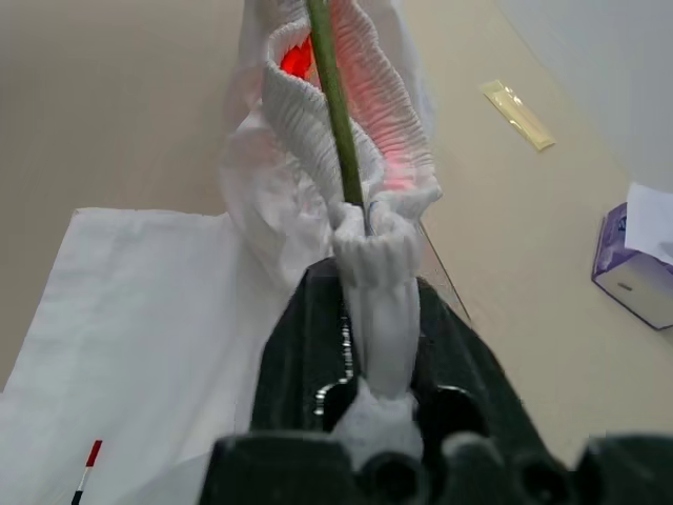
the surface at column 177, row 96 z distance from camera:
13.9 in
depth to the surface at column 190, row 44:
15.5 in
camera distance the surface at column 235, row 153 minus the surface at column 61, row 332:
-2.9 in
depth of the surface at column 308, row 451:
2.0 in
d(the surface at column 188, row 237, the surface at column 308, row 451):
10.4 in
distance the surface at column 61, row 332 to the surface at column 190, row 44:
11.5 in
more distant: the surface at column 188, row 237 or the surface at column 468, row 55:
The surface at column 468, row 55
